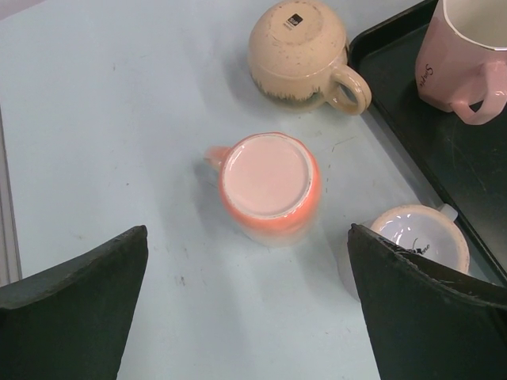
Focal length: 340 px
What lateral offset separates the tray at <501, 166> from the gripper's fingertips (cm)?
24.3 cm to the right
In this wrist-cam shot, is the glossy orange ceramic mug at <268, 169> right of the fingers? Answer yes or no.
Yes
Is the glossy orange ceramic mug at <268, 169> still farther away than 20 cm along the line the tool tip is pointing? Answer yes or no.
No
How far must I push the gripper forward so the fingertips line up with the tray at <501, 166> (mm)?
145 mm
